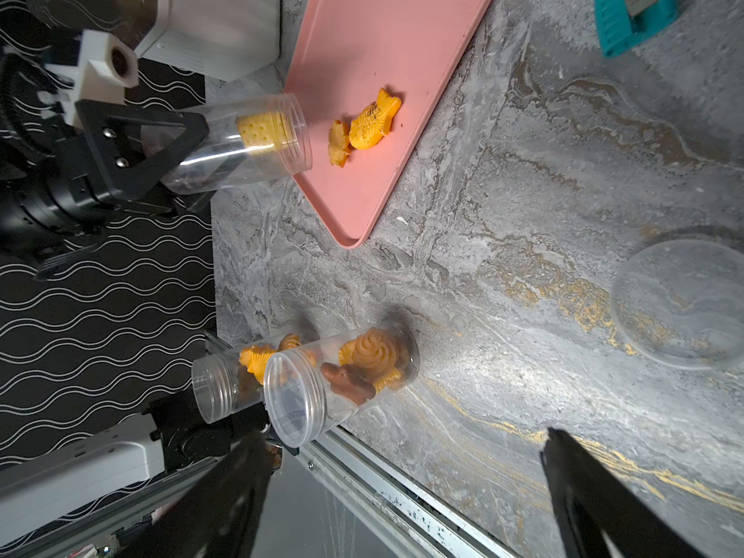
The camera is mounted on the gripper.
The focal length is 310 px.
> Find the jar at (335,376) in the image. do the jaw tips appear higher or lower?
Lower.
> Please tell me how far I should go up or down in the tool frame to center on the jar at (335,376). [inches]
3.3 inches down.
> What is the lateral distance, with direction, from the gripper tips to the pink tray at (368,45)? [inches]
1.7 inches left.
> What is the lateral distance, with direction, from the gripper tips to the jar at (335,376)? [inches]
2.3 inches left.
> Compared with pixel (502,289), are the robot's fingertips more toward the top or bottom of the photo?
Bottom.
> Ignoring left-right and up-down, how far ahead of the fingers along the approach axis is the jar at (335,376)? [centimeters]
11.5 centimeters.
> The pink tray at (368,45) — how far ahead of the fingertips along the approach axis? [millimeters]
299 millimeters.
